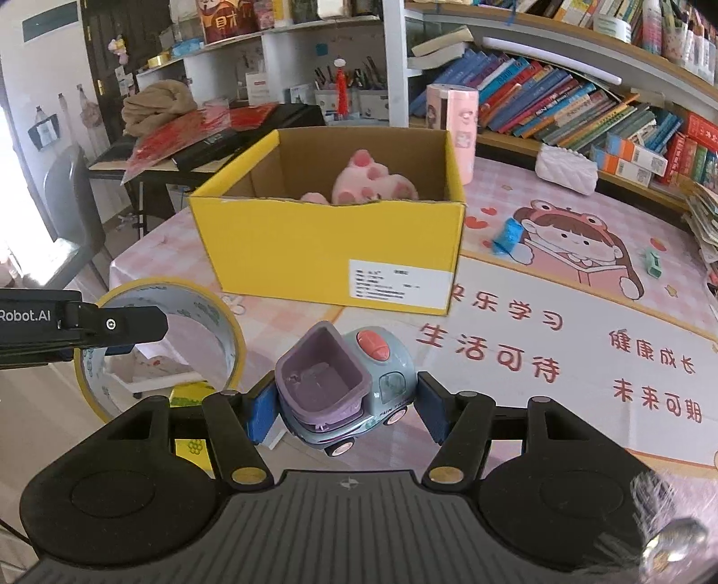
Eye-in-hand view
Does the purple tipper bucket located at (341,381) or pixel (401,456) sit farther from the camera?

pixel (401,456)

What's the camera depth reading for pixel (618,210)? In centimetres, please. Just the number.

46.4

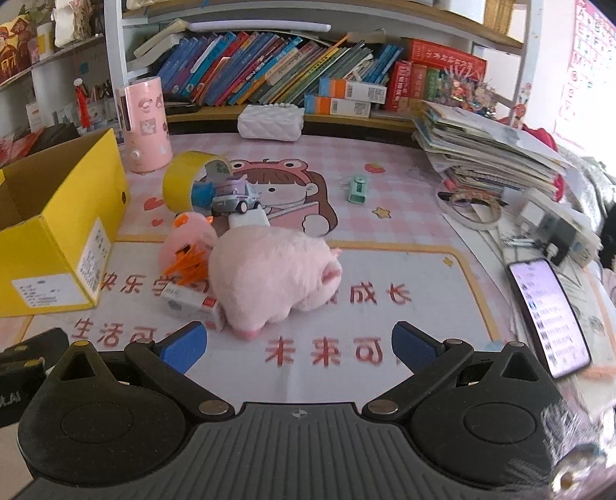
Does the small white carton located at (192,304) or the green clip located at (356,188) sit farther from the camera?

green clip

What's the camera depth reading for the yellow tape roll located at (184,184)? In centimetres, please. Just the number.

28.9

